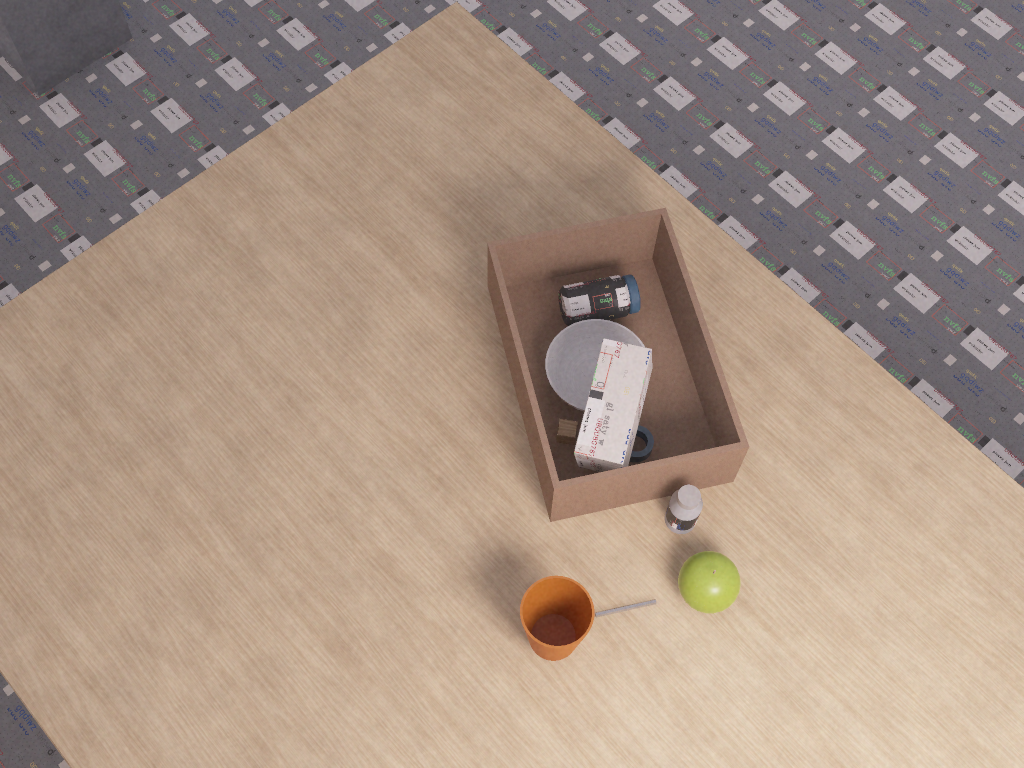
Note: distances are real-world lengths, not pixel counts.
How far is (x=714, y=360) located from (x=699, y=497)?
0.616ft

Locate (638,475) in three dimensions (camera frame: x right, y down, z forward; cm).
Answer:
(16.3, 11.8, 161.2)

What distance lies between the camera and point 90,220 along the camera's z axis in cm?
277.0

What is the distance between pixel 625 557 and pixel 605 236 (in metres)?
0.459

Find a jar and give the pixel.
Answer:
[599,299]

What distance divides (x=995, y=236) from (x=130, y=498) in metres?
1.987

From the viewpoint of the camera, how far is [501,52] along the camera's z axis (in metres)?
2.055

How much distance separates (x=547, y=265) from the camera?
182.5 centimetres

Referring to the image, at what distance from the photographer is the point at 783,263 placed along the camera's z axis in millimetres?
2744

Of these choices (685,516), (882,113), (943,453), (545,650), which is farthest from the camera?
(882,113)

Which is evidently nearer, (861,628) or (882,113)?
(861,628)

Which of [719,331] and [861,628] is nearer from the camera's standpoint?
[861,628]

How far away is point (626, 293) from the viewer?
1.782 metres

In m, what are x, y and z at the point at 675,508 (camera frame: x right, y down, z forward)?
(0.213, 0.162, 1.632)

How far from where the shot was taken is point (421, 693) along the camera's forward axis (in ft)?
5.204

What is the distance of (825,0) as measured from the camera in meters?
3.087

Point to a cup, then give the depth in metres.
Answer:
[556, 616], 1.629 metres

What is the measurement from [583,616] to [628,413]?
0.863 feet

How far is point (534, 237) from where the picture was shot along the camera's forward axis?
175.2cm
